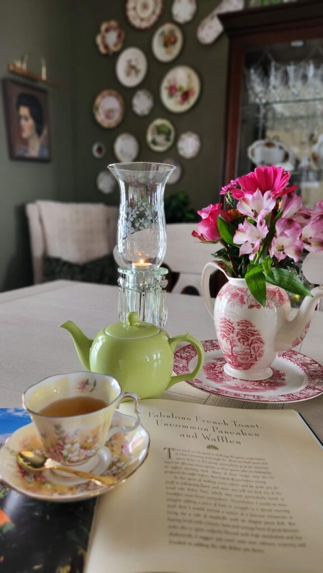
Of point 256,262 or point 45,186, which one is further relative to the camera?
point 45,186

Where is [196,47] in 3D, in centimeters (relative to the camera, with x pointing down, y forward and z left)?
(-152, 261, -22)

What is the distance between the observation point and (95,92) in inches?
118

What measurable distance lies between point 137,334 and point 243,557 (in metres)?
0.29

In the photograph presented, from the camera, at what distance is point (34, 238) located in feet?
8.30

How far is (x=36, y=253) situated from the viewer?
8.39 ft

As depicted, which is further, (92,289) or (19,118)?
(19,118)

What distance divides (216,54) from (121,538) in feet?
9.21

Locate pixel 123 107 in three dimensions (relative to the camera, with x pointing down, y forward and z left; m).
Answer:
(-1.27, 2.91, 0.27)

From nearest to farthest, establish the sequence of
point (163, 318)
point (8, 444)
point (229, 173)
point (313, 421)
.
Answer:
point (8, 444), point (313, 421), point (163, 318), point (229, 173)

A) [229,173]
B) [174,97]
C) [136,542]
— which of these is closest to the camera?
[136,542]

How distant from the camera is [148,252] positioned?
2.54ft

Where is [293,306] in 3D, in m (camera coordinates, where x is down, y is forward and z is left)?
(0.05, 1.07, -0.34)

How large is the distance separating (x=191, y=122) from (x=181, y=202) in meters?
0.62

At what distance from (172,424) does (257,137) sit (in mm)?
2136

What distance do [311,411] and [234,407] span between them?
11 cm

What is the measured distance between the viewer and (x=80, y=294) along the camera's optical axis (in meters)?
1.26

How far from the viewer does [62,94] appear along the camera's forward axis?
2.95 metres

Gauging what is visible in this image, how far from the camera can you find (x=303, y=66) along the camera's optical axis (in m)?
2.18

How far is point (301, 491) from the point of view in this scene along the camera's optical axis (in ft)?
1.30

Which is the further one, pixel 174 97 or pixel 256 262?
pixel 174 97

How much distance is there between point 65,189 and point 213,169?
1134 mm

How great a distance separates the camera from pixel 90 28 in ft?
9.57
